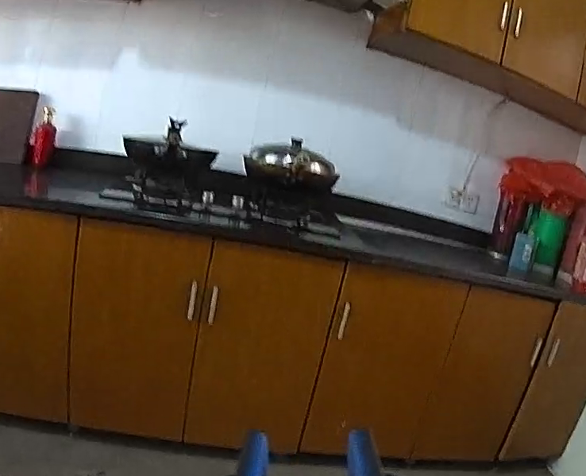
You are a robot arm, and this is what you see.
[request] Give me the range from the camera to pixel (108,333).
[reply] 52.7 in
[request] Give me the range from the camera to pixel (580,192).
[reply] 72.7 in
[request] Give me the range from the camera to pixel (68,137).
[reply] 68.9 in
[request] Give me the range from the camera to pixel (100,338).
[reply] 52.7 in
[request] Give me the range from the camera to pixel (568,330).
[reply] 62.3 in
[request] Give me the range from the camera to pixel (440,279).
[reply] 57.7 in
